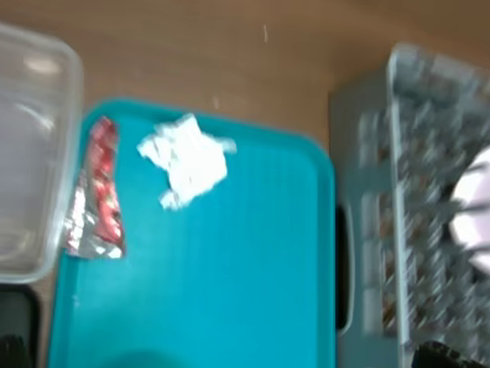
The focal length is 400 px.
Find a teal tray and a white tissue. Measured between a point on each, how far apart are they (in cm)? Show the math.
Teal tray: at (246, 301), depth ~ 44.6 cm
White tissue: at (186, 165), depth ~ 41.9 cm
Gap in the image plane ~ 16.1 cm
Depth gap = 44.6 - 41.9 = 2.7 cm
Straight-line distance = sqrt(gap in the image plane**2 + depth gap**2) = sqrt(16.1**2 + 2.7**2) = 16.3 cm
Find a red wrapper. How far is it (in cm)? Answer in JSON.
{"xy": [100, 195], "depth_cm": 38.1}
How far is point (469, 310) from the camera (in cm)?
55.1
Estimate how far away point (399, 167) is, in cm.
43.2
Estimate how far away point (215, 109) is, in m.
0.471
